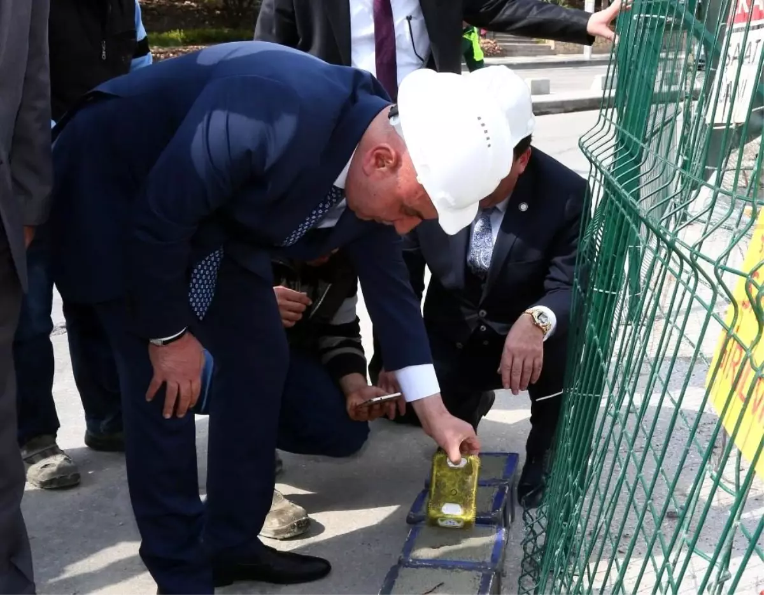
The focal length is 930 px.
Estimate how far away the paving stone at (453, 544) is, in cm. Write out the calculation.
Edges: (404, 543), (504, 549)
True size ≈ 24.3 cm
Apparent size = √((504 - 404)² + (549 - 543)²) = 100 px
Distance from the camera = focal length × true size / apparent size = 930 × 24.3 / 100 = 226.0 cm
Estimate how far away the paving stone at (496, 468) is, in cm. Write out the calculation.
Edges: (480, 467), (517, 467)
True size ≈ 10.8 cm
Apparent size = 517 - 480 = 37 px
Distance from the camera = focal length × true size / apparent size = 930 × 10.8 / 37 = 271.5 cm
